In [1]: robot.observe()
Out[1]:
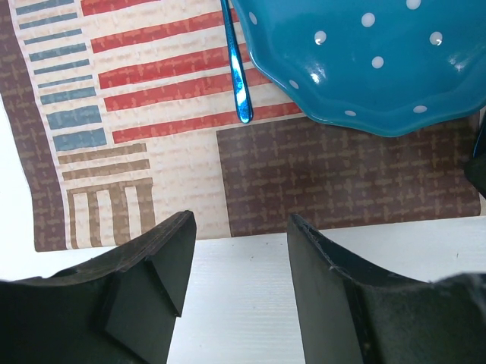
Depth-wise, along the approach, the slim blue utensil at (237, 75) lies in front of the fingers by 11.2cm.
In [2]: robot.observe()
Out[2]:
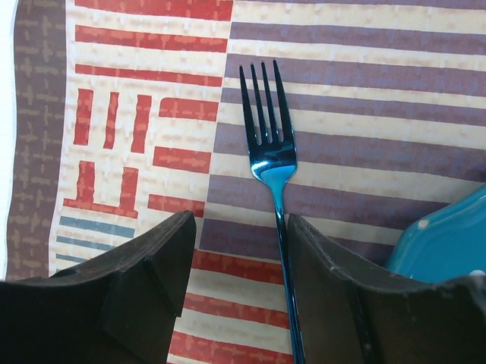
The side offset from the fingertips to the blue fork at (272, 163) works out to 1.7cm right.
